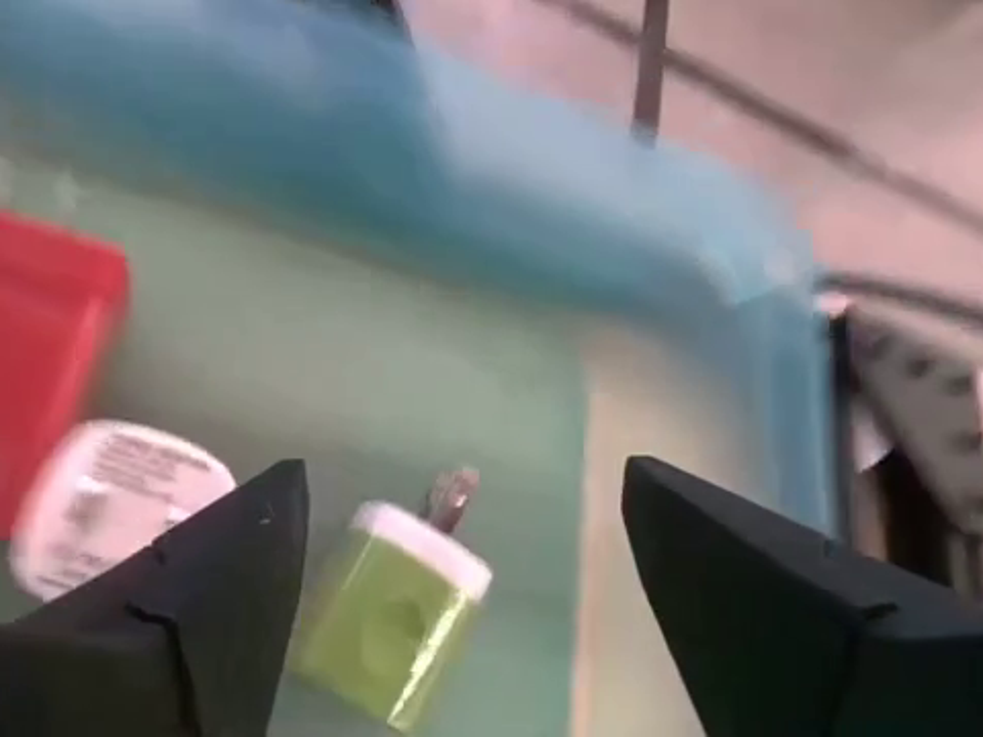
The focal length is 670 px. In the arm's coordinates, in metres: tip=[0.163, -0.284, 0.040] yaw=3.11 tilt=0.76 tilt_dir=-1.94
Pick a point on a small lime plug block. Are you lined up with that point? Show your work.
Small lime plug block: at (400, 600)
Going straight down, the gripper lands at: (428, 506)
Error right in the image ≈ -0.005 m
Error up in the image ≈ -0.018 m
Image right, in the arm's axes = (cos(yaw), sin(yaw)) = (cos(3.11), sin(3.11)) = (-1.000, 0.032)
Image up, in the arm's axes = (-sin(yaw), cos(yaw)) = (-0.032, -1.000)
Move = error right · image right + error up · image up = -0.005 · (-1.000, 0.032) + (-0.018) · (-0.032, -1.000) = (0.006, 0.018) m
Goal = tip + move = (0.163, -0.284) + (0.006, 0.018) = (0.169, -0.266) m
Distance to move = √(0.006² + 0.018²) = 0.019 m
Lined up (within 0.02 m)? 0.019 < 0.02, so yes
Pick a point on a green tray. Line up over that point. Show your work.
Green tray: at (670, 412)
Going straight down, the gripper lands at: (428, 506)
Error right in the image ≈ 0.085 m
Error up in the image ≈ 0.036 m
Image right, in the arm's axes = (cos(yaw), sin(yaw)) = (cos(3.11), sin(3.11)) = (-1.000, 0.032)
Image up, in the arm's axes = (-sin(yaw), cos(yaw)) = (-0.032, -1.000)
Move = error right · image right + error up · image up = 0.085 · (-1.000, 0.032) + 0.036 · (-0.032, -1.000) = (-0.086, -0.033) m
Goal = tip + move = (0.163, -0.284) + (-0.086, -0.033) = (0.077, -0.317) m
Distance to move = √((-0.086)² + (-0.033)²) = 0.092 m
Lined up before moving (within 0.02 m)? 0.092 ≥ 0.02, so no
